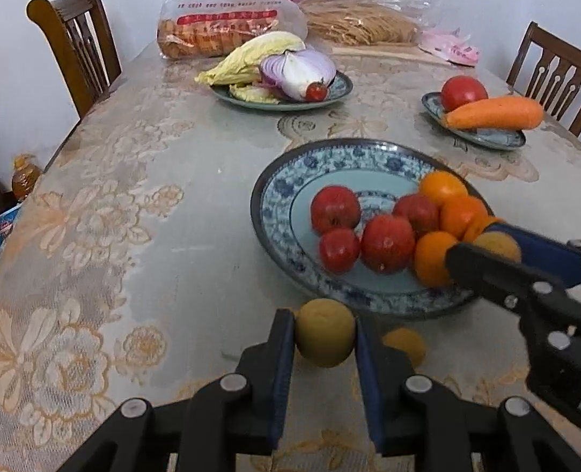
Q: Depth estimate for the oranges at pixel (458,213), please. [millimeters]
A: 185 millimeters
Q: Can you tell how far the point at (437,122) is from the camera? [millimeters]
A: 360 millimeters
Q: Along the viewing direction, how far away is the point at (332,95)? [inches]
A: 14.2 inches
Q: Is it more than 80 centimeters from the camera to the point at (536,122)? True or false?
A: false
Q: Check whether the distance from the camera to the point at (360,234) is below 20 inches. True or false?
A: true
